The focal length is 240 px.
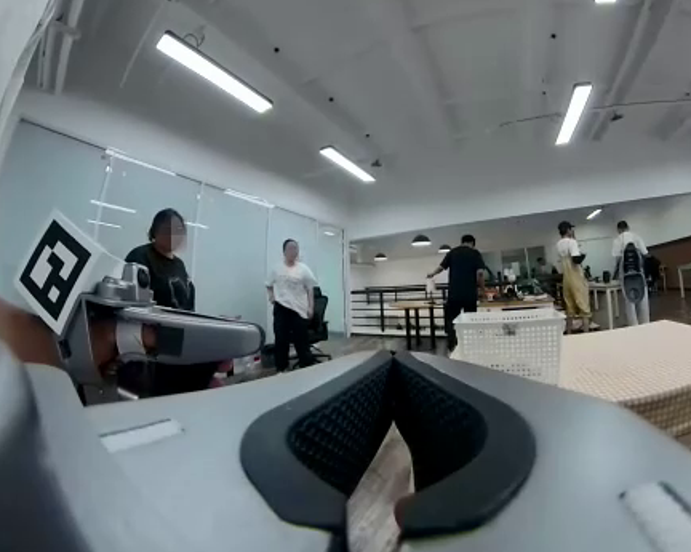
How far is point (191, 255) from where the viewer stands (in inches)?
105.04

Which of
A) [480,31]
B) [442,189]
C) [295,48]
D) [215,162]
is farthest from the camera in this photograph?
[442,189]

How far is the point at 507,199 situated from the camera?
344.2cm

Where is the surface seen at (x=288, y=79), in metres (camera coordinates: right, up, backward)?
(-0.823, 2.371, -2.417)

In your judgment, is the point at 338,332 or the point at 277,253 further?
the point at 338,332

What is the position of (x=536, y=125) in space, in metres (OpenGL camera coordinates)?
(3.074, 2.383, -2.648)

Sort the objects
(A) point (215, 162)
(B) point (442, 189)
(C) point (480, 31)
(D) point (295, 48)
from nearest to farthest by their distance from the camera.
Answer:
(C) point (480, 31) → (D) point (295, 48) → (A) point (215, 162) → (B) point (442, 189)

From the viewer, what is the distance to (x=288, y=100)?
2.760 m

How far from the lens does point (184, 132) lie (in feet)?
8.133

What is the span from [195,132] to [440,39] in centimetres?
314.5

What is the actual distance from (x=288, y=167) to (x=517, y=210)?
4.042 meters

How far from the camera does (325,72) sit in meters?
2.358

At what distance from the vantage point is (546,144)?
2.933m

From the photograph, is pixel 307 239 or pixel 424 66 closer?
pixel 424 66

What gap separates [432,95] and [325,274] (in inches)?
139.03

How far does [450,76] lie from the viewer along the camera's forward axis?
7.125ft

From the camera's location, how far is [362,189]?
16.826 feet

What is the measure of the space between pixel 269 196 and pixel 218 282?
1469mm

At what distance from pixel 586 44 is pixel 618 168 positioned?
2456 mm

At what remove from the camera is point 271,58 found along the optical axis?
2110mm

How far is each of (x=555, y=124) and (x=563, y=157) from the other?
0.687m

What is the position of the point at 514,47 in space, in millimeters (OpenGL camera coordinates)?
(1784, 2499, -1490)

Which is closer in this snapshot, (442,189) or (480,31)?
(480,31)
